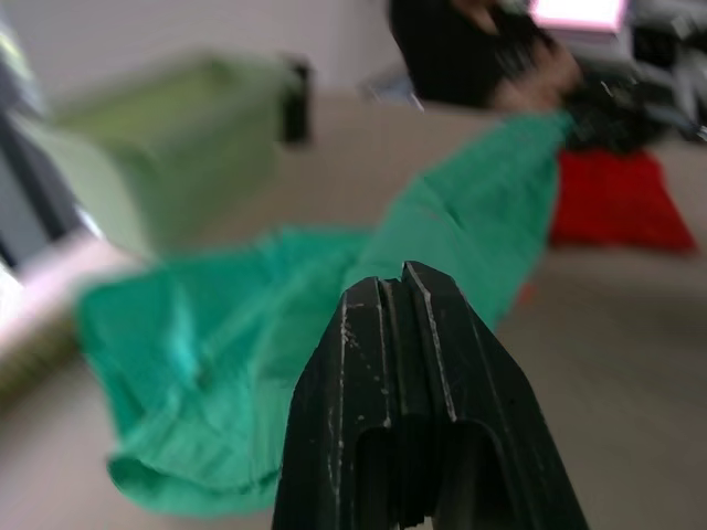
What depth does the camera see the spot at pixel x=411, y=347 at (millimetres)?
67 mm

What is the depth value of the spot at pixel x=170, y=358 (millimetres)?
306 mm

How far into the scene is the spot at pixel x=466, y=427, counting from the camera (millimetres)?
57 mm

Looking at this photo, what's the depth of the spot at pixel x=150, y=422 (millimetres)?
258 mm

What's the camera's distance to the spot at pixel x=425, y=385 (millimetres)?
62 mm

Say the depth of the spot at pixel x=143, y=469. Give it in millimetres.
246 mm

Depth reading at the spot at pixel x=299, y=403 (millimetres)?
63 mm

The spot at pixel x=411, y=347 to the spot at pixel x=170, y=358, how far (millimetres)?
282 mm

